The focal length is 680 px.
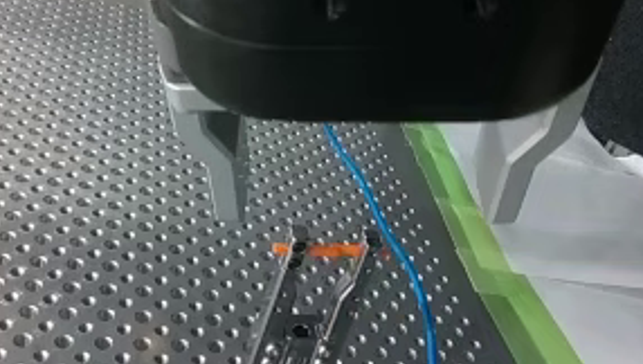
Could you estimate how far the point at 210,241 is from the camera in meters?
0.455

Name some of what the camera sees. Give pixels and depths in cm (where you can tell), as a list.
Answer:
- green tape [491,277]: 50.9 cm
- forked clip [306,306]

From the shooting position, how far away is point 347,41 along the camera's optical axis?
0.083 m

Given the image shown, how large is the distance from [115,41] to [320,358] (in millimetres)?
505

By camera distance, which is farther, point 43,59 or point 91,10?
point 91,10

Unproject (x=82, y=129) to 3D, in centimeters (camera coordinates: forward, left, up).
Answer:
(52.5, 18.4, 4.1)

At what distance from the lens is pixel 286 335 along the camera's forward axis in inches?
9.31

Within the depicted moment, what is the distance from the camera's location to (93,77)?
0.593m

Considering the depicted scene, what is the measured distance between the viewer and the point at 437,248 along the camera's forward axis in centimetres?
52.0

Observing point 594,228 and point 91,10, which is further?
point 91,10

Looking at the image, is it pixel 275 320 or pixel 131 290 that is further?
pixel 131 290

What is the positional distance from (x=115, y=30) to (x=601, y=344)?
1.717 ft

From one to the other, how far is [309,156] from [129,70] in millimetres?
187

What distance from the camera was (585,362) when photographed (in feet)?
1.504

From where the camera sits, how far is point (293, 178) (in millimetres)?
547

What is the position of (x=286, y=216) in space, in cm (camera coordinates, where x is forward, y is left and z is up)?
(50.2, 2.6, -2.6)

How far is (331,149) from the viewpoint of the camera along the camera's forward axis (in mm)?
602

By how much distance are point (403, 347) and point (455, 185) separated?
22.2cm
